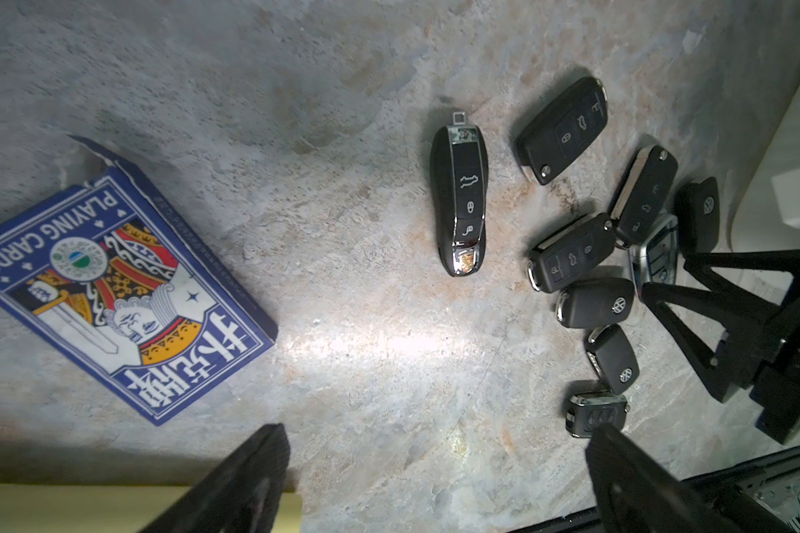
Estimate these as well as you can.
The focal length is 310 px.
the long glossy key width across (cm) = 3
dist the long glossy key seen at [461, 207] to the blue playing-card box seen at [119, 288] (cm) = 15
